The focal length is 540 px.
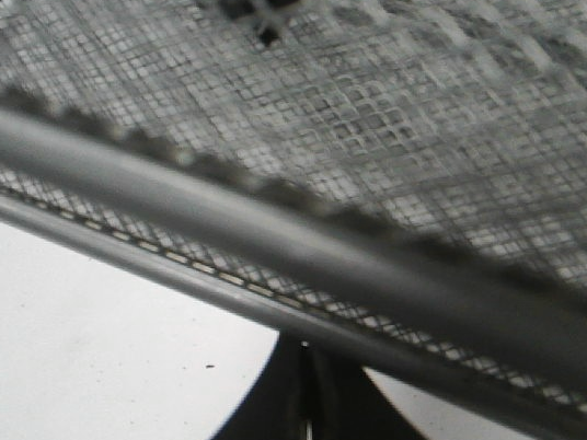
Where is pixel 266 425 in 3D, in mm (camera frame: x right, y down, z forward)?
(-4, 29, 76)

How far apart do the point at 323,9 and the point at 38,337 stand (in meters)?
0.169

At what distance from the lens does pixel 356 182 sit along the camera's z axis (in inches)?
7.74

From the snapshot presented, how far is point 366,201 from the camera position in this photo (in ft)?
0.621

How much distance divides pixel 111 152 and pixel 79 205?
0.048m

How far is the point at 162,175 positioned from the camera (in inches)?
4.64

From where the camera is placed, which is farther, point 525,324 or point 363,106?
point 363,106

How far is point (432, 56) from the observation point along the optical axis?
0.204 meters

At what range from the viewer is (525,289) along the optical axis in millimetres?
117

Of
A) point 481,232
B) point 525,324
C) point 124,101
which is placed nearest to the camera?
point 525,324

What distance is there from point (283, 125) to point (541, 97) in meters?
0.095

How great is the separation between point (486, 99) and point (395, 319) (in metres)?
0.116

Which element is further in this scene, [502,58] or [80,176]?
[502,58]

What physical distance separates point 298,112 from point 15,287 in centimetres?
13.1

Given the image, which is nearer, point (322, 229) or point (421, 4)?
point (322, 229)

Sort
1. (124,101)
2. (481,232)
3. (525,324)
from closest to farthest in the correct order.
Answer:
(525,324) → (481,232) → (124,101)

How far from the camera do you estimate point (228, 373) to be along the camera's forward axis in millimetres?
200

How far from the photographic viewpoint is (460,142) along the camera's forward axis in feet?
0.647

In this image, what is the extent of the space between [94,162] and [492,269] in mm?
95

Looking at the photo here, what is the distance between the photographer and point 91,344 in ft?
0.686

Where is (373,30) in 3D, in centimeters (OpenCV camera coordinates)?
(3.1, -7.3, 20.8)

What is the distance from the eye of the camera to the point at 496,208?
19.0 centimetres

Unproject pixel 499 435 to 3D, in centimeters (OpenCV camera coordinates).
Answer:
(7.0, 7.3, 18.4)
